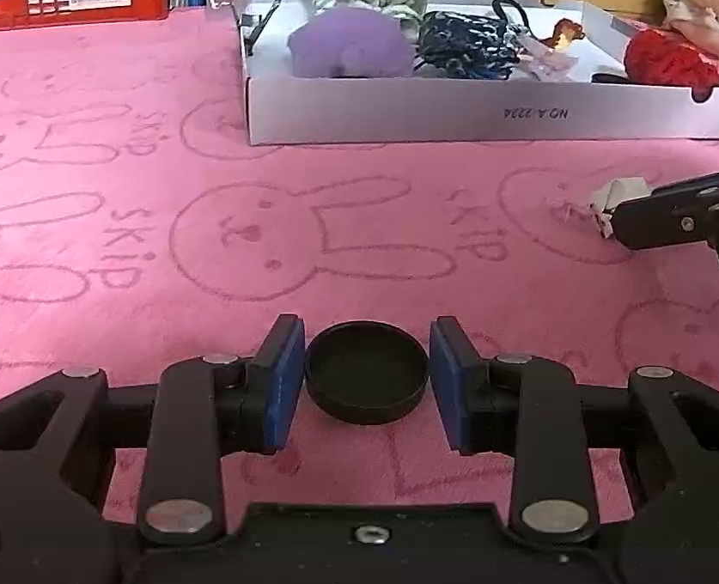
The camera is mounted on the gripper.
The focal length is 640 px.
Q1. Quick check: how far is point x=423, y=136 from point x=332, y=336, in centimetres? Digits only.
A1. 17.3

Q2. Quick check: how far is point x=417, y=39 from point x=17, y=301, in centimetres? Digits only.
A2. 34.9

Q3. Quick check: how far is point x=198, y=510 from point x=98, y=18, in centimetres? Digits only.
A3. 56.5

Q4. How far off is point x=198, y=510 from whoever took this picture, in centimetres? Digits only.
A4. 6.6

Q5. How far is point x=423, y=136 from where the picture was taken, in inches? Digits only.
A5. 12.6

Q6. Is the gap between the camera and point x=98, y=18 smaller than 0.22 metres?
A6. no

